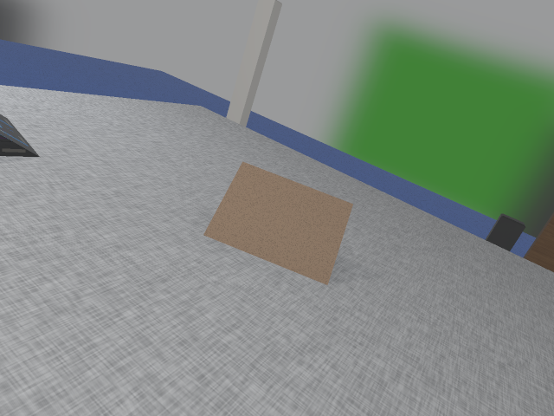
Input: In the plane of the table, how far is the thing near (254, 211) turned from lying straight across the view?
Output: approximately 12°
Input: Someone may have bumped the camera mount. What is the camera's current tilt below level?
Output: approximately 21°
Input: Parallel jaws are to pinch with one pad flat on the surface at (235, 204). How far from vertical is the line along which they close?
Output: approximately 40°
